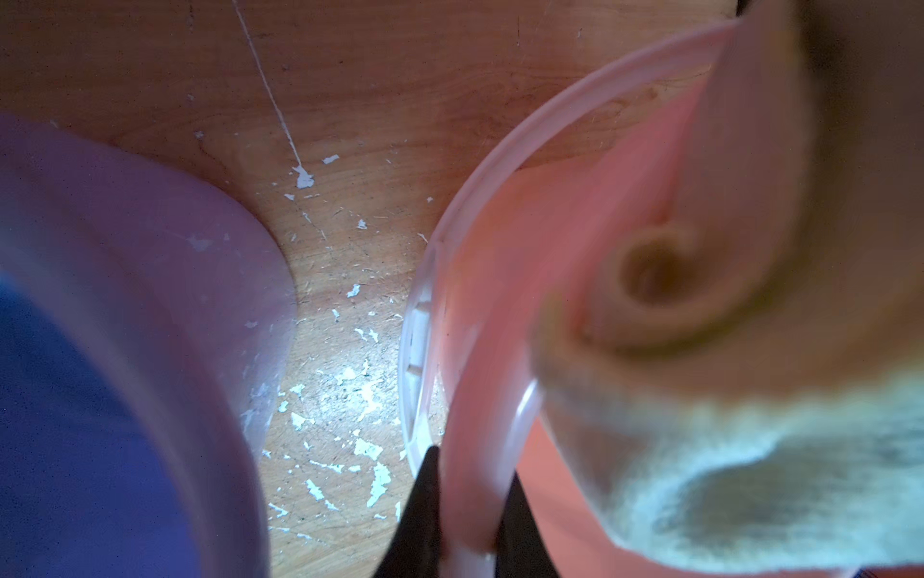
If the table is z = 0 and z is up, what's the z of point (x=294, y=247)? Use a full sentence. Relative to the table, the height of point (x=294, y=247) is 0.0 cm.
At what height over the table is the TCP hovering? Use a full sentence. The tool tip's height over the table is 16.0 cm.
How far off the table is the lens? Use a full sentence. The camera is 23.8 cm above the table.
